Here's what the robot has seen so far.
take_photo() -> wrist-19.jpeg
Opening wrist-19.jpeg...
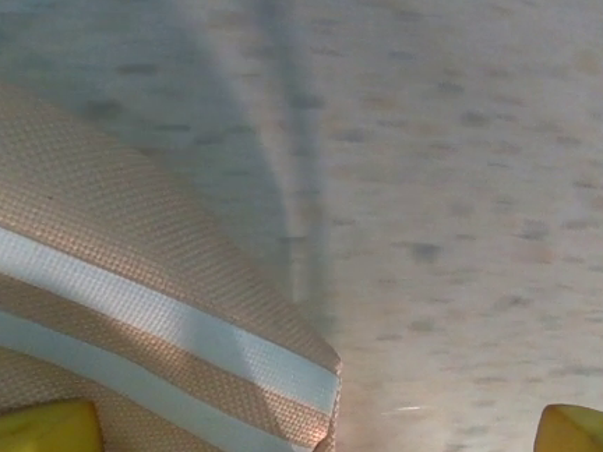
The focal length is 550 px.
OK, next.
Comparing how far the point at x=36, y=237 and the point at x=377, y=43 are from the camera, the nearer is the point at x=36, y=237.
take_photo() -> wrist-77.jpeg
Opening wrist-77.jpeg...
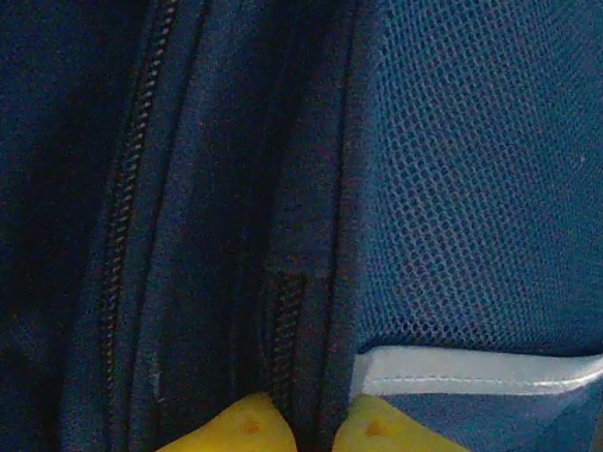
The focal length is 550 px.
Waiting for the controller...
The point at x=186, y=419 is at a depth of 101 millimeters.
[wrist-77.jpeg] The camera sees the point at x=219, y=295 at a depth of 99 millimeters.
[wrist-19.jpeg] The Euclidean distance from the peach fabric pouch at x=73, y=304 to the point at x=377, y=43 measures 69 millimeters.
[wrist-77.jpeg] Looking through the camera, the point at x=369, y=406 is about 85 millimeters away.
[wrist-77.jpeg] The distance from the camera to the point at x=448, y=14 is 98 millimeters.
